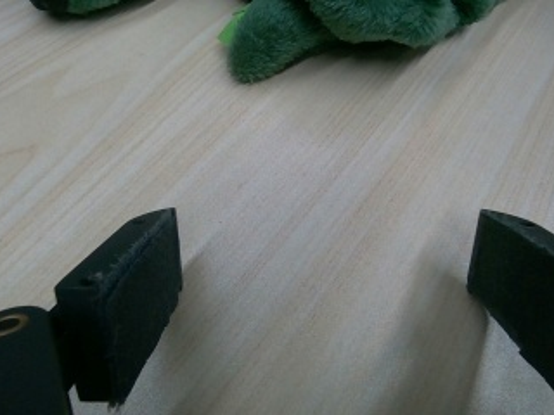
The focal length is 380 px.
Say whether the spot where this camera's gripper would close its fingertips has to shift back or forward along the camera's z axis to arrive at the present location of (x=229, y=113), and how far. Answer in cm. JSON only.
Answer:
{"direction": "forward", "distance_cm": 2.0}

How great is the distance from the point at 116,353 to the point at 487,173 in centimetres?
11.5

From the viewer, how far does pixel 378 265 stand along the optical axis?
10.5 cm

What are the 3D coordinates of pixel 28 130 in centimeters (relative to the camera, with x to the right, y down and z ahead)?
(-8.6, -2.7, 13.2)

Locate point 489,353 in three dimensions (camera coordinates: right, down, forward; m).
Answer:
(0.054, 0.037, 0.093)

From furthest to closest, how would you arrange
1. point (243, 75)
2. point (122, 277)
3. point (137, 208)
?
point (243, 75)
point (137, 208)
point (122, 277)

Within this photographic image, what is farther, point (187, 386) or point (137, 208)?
point (137, 208)

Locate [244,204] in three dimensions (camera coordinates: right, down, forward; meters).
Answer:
(-0.010, -0.001, 0.116)

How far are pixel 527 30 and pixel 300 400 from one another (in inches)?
6.52

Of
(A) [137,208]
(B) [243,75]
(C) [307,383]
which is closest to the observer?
(C) [307,383]

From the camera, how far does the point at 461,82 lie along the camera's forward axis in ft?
0.450

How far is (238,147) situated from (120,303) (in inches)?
2.90

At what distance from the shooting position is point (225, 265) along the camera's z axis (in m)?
0.107

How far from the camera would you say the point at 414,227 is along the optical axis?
0.110 meters

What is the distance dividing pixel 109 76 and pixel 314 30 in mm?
78

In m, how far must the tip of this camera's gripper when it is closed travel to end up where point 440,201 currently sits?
0.037

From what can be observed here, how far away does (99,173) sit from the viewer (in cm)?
12.3

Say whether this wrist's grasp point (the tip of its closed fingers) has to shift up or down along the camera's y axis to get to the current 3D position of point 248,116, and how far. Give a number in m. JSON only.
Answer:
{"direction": "up", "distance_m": 0.039}

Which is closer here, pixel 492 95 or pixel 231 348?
pixel 231 348

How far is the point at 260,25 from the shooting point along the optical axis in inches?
4.91

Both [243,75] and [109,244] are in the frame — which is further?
[243,75]

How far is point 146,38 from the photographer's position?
0.153 metres

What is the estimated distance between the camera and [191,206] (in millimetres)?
116

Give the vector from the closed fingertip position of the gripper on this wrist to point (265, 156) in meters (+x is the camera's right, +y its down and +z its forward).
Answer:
(-0.018, -0.024, 0.011)

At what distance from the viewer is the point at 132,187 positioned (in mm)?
120

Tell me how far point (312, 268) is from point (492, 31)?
0.416ft

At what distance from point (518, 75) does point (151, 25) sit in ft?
0.482
